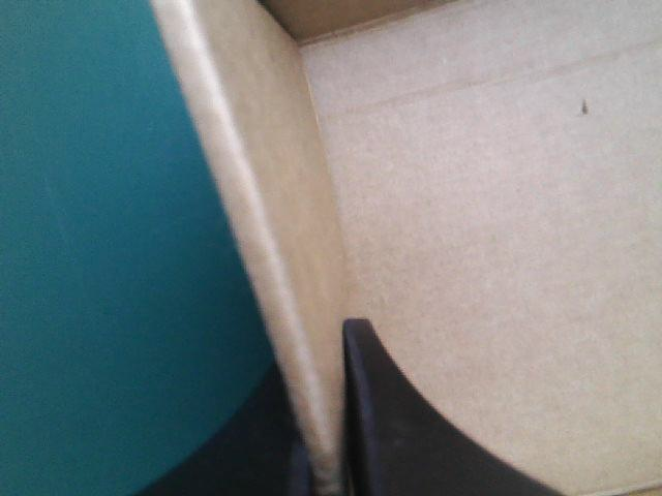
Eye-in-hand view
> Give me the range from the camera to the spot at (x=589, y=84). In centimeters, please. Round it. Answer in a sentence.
The spot at (x=589, y=84) has a depth from the camera of 16 cm.
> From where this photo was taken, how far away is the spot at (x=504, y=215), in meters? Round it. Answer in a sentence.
Looking through the camera, the spot at (x=504, y=215) is about 0.17 m away.
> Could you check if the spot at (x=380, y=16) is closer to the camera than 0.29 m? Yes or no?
Yes.
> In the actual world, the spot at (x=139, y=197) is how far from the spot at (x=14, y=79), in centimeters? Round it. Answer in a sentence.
Measured in 3D, the distance from the spot at (x=139, y=197) to the spot at (x=14, y=79) is 6 cm.
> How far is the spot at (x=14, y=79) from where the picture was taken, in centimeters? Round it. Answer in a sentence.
Measured from the camera, the spot at (x=14, y=79) is 18 cm away.
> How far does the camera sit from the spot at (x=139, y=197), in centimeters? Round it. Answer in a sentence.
The spot at (x=139, y=197) has a depth from the camera of 18 cm.
